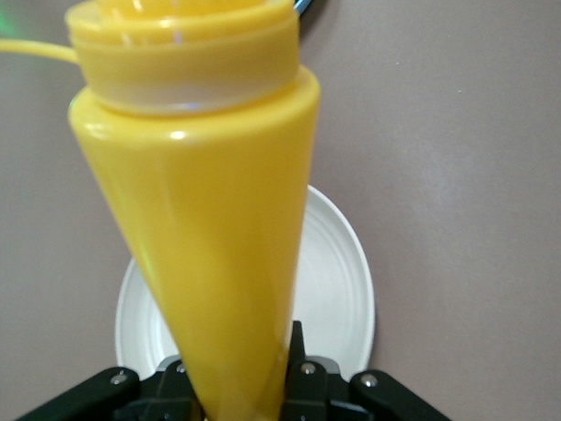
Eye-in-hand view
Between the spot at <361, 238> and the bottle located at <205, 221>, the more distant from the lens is the spot at <361, 238>.
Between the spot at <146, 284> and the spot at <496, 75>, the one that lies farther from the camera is the spot at <146, 284>.
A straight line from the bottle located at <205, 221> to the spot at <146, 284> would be 0.240 m long.
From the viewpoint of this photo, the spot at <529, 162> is 0.222 m away.
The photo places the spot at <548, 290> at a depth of 0.196 m.
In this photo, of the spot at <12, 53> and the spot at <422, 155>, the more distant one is the spot at <12, 53>.
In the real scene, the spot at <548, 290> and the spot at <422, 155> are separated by 0.111 m, point to point.
